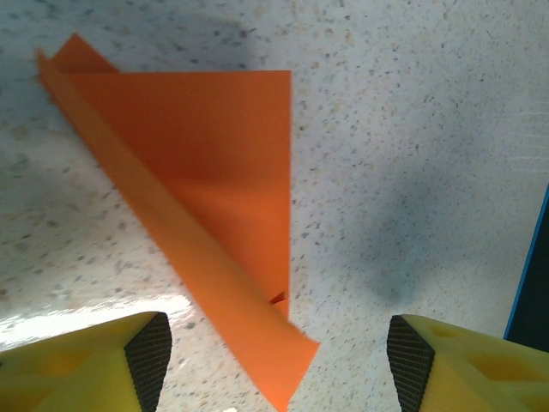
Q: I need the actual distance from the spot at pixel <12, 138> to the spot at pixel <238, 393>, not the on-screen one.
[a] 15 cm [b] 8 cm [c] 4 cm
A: a
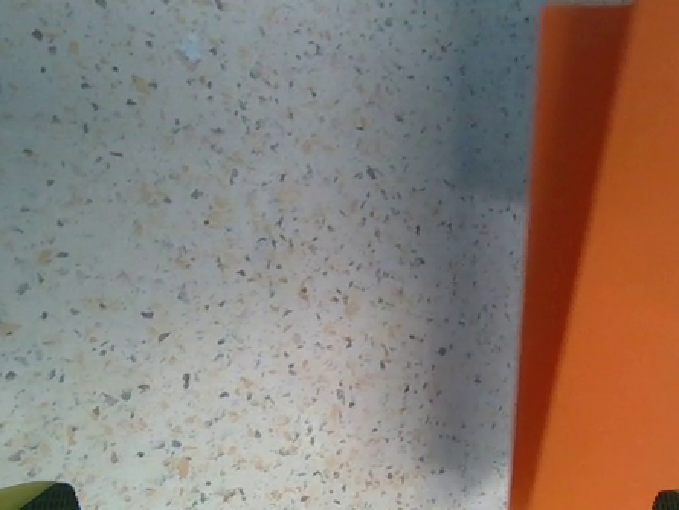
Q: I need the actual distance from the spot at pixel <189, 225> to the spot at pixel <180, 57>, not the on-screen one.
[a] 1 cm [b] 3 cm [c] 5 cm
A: c
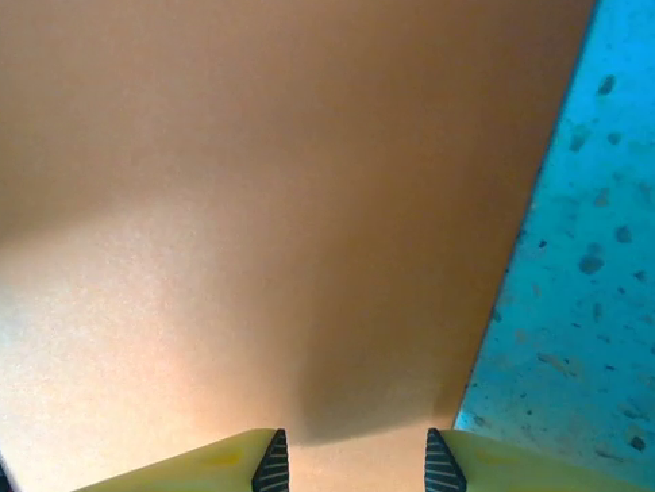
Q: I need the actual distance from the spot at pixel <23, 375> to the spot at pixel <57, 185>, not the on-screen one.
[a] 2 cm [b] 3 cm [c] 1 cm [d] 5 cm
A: d
